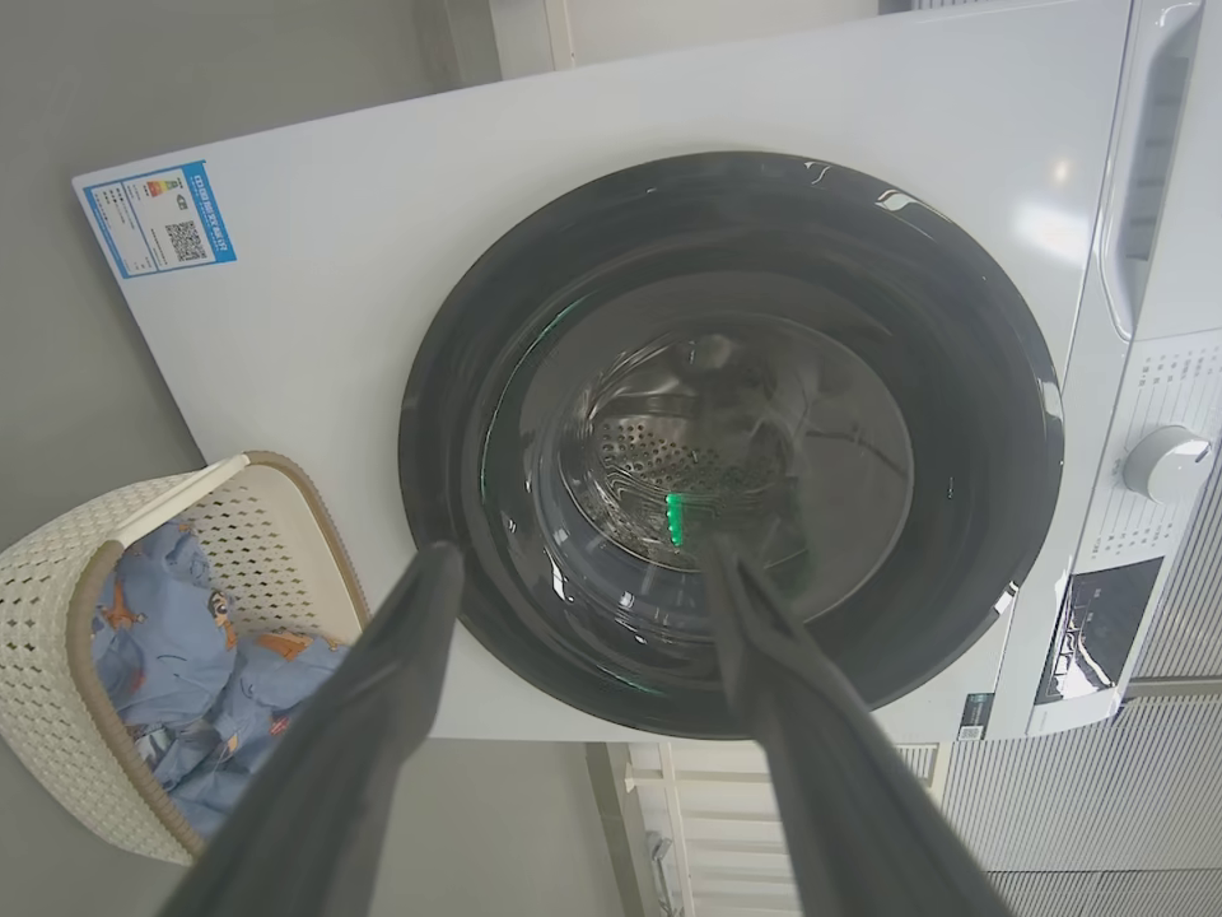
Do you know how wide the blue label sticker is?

6.7 centimeters

